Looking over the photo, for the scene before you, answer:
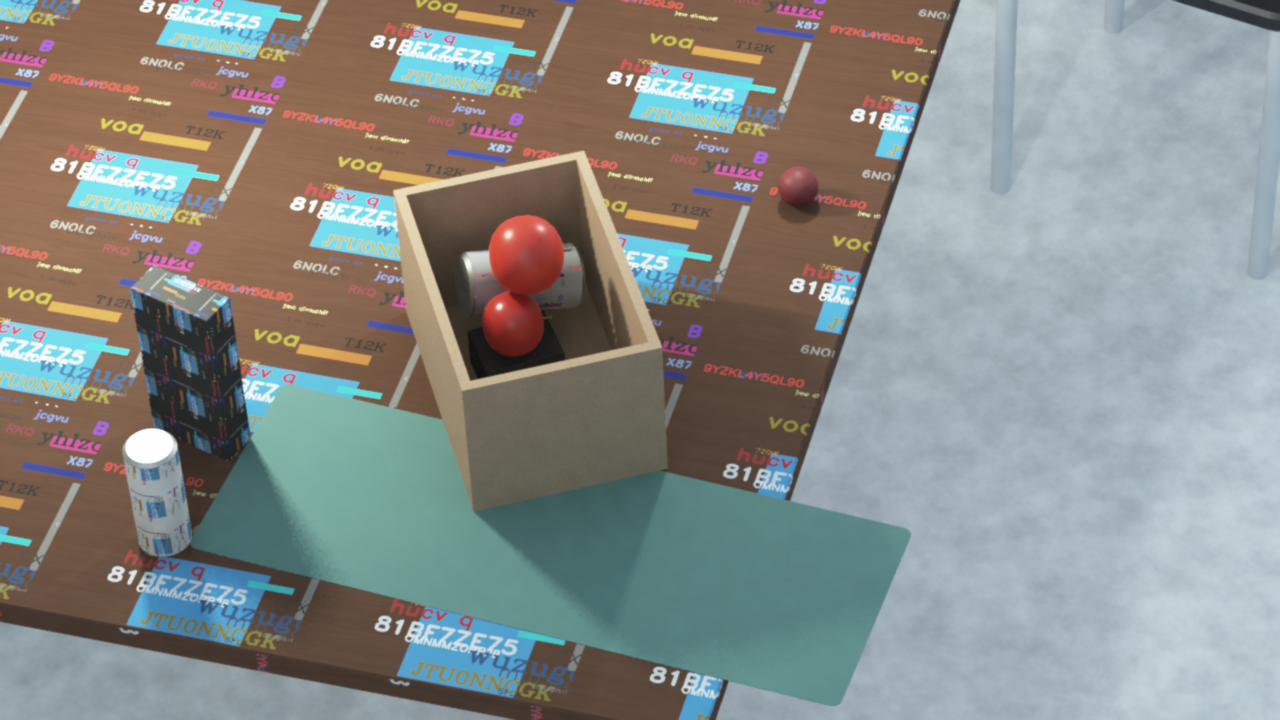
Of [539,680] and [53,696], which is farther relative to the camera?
[53,696]

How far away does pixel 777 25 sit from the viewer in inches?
177.90

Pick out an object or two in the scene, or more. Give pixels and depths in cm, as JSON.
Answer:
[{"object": "ball", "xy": [798, 186], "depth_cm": 427.4}, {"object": "box", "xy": [191, 362], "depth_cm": 398.7}]

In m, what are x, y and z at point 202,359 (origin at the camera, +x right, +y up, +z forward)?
(-0.430, 0.000, 3.972)

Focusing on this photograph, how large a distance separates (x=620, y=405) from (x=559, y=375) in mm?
83

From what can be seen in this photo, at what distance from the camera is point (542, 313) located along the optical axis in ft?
13.548

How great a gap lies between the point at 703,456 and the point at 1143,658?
1.088 metres

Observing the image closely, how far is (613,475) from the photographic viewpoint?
4.022 metres

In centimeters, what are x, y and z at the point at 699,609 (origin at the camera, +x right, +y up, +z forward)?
(5.7, -24.1, 390.1)

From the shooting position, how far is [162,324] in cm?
397.2

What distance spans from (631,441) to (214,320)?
0.427m

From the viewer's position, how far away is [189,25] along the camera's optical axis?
455.6 centimetres

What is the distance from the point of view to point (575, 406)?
3.941 meters

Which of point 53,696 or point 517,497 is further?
point 53,696

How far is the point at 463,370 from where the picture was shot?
390.4 cm

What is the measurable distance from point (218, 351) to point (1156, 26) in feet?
7.250

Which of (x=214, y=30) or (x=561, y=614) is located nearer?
(x=561, y=614)

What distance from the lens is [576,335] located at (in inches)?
164.27
